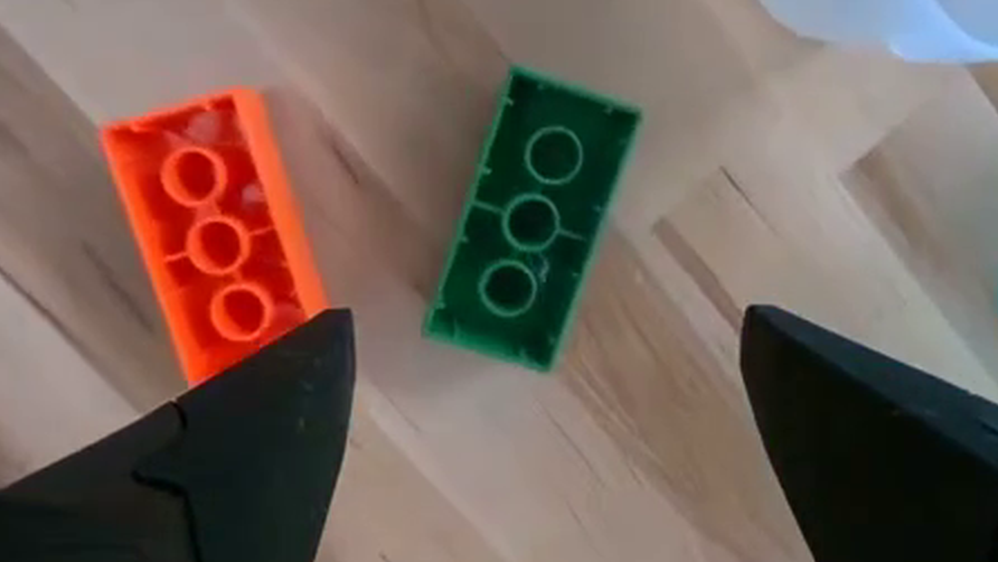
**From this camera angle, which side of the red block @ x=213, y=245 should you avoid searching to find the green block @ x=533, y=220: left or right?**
left

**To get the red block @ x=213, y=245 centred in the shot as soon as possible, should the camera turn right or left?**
left

